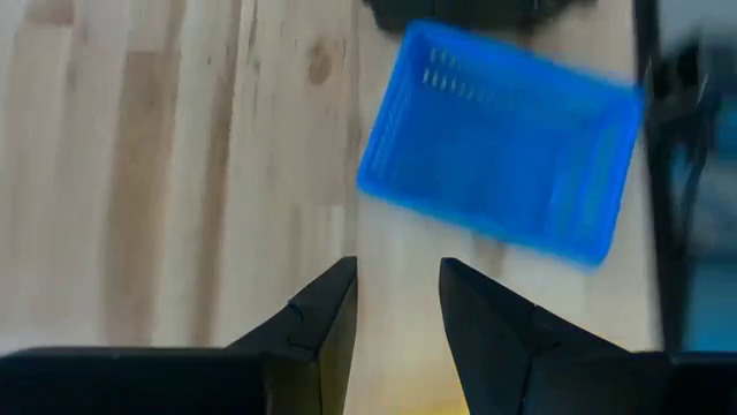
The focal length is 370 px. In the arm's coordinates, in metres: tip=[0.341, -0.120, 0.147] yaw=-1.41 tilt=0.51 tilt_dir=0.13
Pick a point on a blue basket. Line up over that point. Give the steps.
Blue basket: at (504, 131)
Where the gripper would land: (382, 274)
Gap right in the image ~ 0.097 m
Gap up in the image ~ 0.110 m
Image right, in the arm's axes = (cos(yaw), sin(yaw)) = (cos(-1.41), sin(-1.41)) = (0.160, -0.987)
Image up, in the arm's axes = (-sin(yaw), cos(yaw)) = (0.987, 0.160)
Move = gap right * image right + gap up * image up = 0.097 * (0.160, -0.987) + 0.110 * (0.987, 0.160) = (0.124, -0.078) m
Target = tip + move = (0.341, -0.120) + (0.124, -0.078) = (0.465, -0.198) m
Distance to move = sqrt(0.124**2 + (-0.078)**2) = 0.146 m
Lined up already (within 0.02 m)? 0.146 >= 0.02, so no
